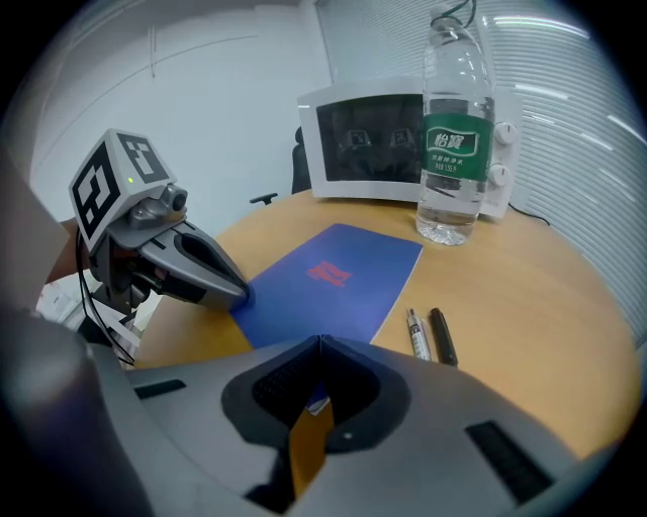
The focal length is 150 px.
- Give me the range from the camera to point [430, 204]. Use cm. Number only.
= 17.1
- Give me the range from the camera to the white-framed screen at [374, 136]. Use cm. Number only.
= 23.1
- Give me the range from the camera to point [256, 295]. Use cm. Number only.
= 15.8
